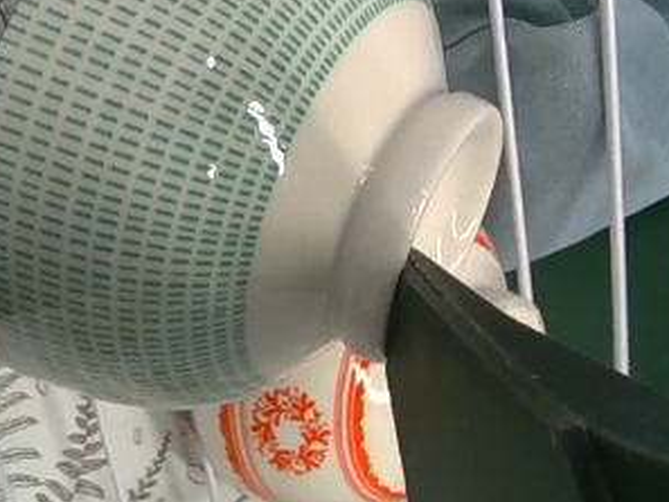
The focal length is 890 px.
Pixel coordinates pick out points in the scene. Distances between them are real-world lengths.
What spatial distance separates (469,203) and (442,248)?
0.012 meters

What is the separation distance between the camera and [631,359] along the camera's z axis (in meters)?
0.339

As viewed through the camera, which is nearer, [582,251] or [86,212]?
[86,212]

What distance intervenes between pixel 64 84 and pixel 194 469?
0.185 metres

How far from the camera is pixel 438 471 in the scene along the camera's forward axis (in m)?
0.117

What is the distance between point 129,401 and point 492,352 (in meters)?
0.073

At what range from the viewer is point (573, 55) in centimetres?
25.8

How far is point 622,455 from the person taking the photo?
7.0cm

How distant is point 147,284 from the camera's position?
127mm

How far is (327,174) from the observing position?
130mm

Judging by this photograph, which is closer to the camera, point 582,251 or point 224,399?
point 224,399

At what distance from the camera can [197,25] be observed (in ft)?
0.400

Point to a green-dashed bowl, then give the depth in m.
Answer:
(190, 109), 0.122 m

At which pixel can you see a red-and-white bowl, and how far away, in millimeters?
(314, 426), 231 millimeters

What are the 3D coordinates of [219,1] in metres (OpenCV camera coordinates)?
(-0.016, -0.036, 0.123)

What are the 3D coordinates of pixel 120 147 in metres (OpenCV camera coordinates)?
(-0.030, -0.014, 0.120)

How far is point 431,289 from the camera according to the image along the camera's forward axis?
0.407 ft

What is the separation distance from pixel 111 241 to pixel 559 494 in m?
0.070

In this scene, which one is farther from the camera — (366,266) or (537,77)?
(537,77)
